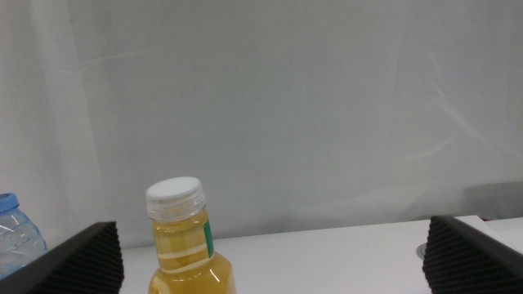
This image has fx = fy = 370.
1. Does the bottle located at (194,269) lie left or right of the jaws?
Left
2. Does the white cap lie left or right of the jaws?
Left
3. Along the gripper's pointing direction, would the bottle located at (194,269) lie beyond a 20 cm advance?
No
